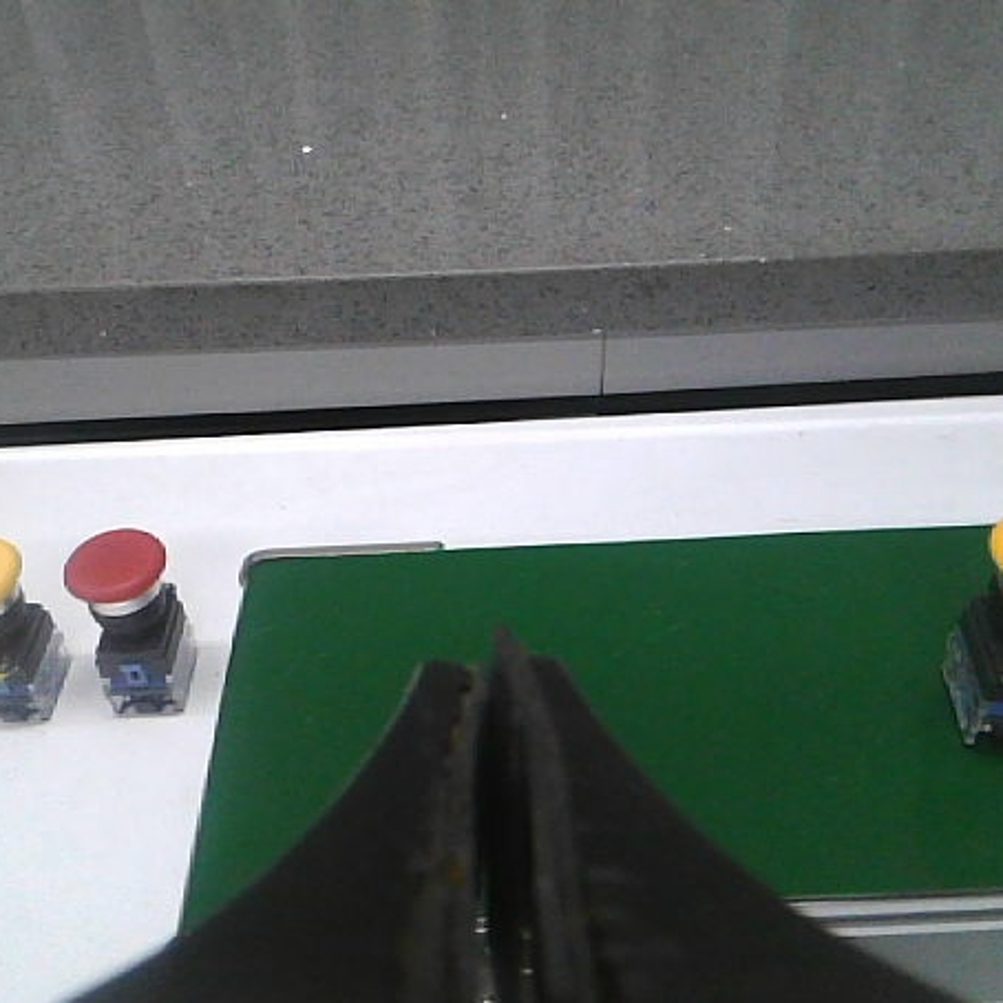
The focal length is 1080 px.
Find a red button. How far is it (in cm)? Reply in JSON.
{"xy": [113, 568], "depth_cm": 41.6}
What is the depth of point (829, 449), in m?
0.571
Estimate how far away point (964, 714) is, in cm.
34.8
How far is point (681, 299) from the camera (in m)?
0.547
